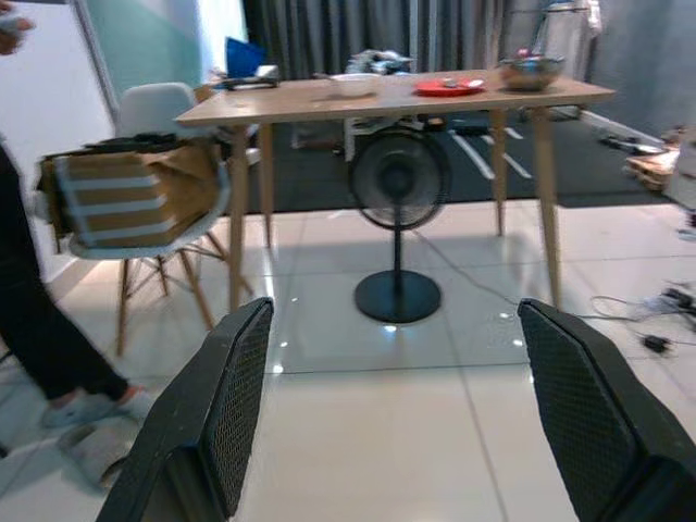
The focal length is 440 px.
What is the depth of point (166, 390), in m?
0.077
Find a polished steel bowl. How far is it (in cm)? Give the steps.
Location: (530, 73)
Opposite edges: (500, 73), (559, 73)
Span in pixels = 559 - 500 = 59 px
Physical span ≈ 13.5 cm
Depth = focal length × physical span / span in pixels = 440 × 13.5 / 59 = 100.7 cm
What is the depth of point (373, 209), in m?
1.332
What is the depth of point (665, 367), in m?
1.165
